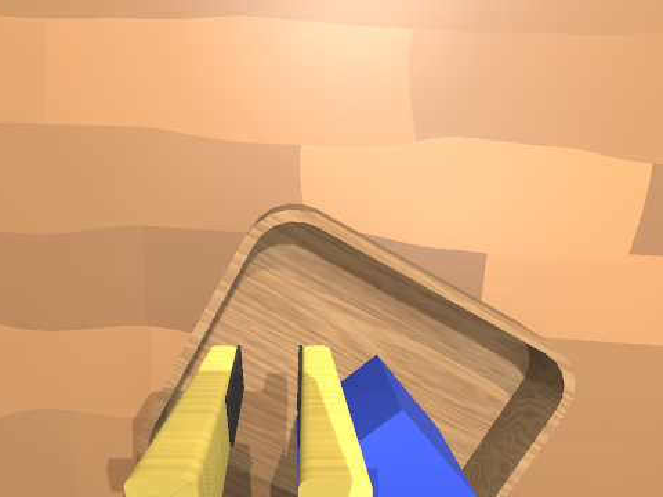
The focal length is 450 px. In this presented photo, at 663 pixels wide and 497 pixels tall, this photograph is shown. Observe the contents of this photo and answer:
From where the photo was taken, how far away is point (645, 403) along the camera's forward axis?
21.7 centimetres

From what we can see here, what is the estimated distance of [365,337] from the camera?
196mm

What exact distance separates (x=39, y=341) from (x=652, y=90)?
27.9cm

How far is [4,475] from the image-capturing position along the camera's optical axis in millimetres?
195

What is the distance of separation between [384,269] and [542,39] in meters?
0.111

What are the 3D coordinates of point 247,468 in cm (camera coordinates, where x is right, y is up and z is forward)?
(-3.9, -10.1, 20.2)

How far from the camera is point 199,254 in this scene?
186 millimetres

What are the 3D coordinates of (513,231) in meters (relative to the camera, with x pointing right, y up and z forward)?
(0.077, 0.007, 0.197)

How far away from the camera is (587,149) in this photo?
19.4 centimetres

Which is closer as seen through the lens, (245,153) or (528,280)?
(245,153)

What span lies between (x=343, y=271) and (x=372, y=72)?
0.268ft

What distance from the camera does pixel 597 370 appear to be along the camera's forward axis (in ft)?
0.696

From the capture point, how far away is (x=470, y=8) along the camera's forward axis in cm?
17.9

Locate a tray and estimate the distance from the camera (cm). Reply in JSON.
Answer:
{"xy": [361, 322], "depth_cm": 19.4}

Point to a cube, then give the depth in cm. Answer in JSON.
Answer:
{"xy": [398, 438], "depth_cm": 15.4}

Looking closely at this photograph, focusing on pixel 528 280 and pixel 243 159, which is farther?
pixel 528 280

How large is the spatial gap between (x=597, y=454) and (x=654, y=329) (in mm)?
65

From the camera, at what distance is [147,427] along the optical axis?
16.7 cm
